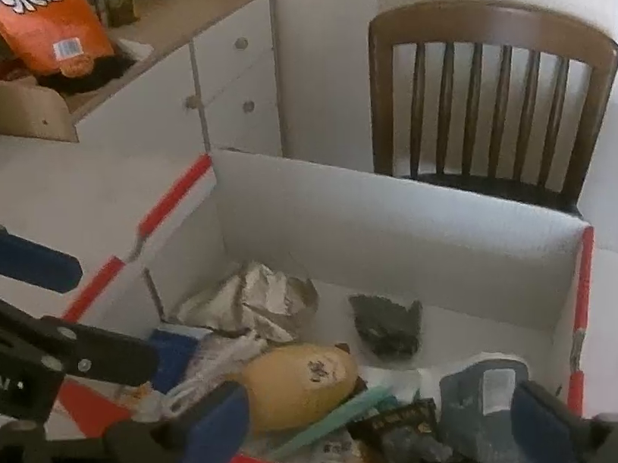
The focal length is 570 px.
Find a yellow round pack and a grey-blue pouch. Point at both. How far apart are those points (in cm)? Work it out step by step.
Yellow round pack: pixel (305, 375), depth ~ 30.9 cm
Grey-blue pouch: pixel (483, 401), depth ~ 31.0 cm
Difference across the image ~ 10.1 cm
Depth difference = 31.0 - 30.9 = 0.1 cm
Total distance = sqrt(difference across the image**2 + depth difference**2) = sqrt(10.1**2 + 0.1**2) = 10.1 cm
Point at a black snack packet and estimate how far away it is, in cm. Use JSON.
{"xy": [403, 432], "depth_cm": 28.9}
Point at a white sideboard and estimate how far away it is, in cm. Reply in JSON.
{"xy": [214, 76], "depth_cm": 92.1}
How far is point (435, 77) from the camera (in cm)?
101.9
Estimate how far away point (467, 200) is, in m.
0.360
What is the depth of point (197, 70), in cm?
86.8
